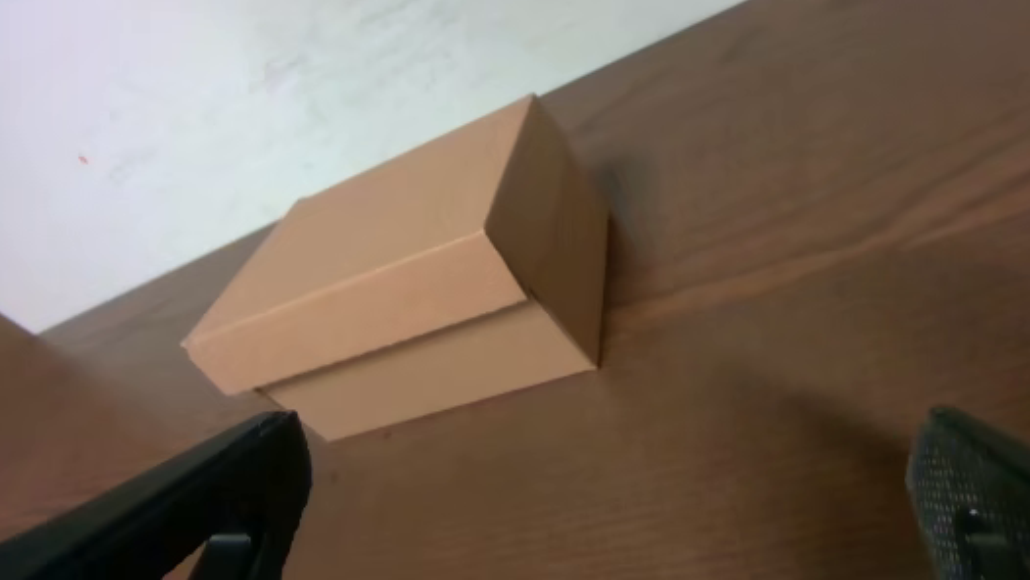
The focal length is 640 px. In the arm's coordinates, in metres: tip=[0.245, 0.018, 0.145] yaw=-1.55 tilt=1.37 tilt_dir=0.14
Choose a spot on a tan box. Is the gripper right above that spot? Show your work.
Tan box: at (408, 306)
Going straight down, the gripper lands: below the picture
Error right in the picture ≈ -0.142 m
Error up in the picture ≈ 0.155 m
Picture right, in the arm's axes = (cos(yaw), sin(yaw)) = (cos(-1.55), sin(-1.55)) = (0.021, -1.000)
Picture up, in the arm's axes = (-sin(yaw), cos(yaw)) = (1.000, 0.021)
Move = error right × picture right + error up × picture up = -0.142 × (0.021, -1.000) + 0.155 × (1.000, 0.021) = (0.152, 0.145) m
Goal = tip + move = (0.245, 0.018) + (0.152, 0.145) = (0.397, 0.163) m
Distance to move = √(0.152² + 0.145²) = 0.210 m
Lined up (within 0.02 m)? 0.210 ≥ 0.02, so no
